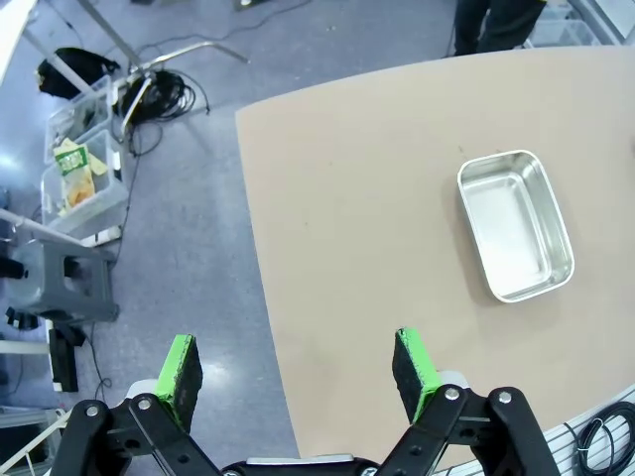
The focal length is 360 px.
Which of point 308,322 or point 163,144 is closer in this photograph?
point 308,322

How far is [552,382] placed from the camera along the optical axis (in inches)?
15.59

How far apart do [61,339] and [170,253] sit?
79.8 centimetres

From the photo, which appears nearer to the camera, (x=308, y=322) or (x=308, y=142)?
(x=308, y=322)

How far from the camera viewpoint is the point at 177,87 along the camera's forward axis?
1678 millimetres

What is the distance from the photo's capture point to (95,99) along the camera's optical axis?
1.604 meters

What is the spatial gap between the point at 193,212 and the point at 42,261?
68.5 cm

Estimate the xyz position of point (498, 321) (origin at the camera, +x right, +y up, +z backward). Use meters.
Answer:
(0.239, -0.104, -0.428)

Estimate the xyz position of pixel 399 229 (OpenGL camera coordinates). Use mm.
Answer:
(110, 18, -475)

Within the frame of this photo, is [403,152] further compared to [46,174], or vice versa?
[46,174]

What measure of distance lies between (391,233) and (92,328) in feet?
5.268

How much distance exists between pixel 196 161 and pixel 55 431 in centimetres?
153.5

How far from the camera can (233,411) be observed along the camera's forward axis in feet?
4.171

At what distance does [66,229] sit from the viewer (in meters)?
1.575

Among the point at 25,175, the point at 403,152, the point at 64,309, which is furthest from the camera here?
the point at 25,175

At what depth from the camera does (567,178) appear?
1.473 feet

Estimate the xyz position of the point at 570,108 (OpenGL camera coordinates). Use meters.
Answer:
(0.422, 0.225, -0.469)

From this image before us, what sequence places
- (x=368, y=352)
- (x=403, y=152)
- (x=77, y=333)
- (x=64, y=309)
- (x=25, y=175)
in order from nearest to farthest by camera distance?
(x=368, y=352), (x=403, y=152), (x=64, y=309), (x=77, y=333), (x=25, y=175)

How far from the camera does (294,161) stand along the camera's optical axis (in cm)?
51.8

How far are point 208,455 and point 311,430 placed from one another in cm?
110.2

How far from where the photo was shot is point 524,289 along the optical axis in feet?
1.394

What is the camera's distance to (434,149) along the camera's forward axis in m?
0.490

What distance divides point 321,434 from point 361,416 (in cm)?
5.8
